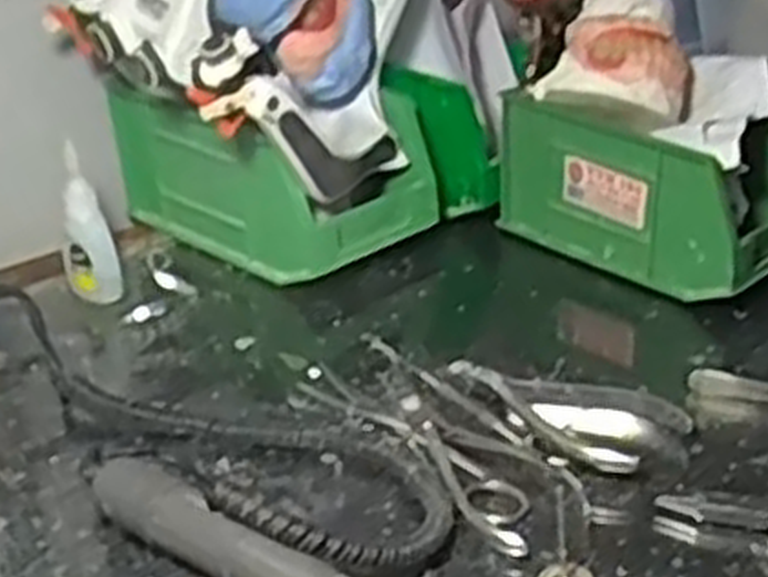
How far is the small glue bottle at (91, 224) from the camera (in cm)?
63.4
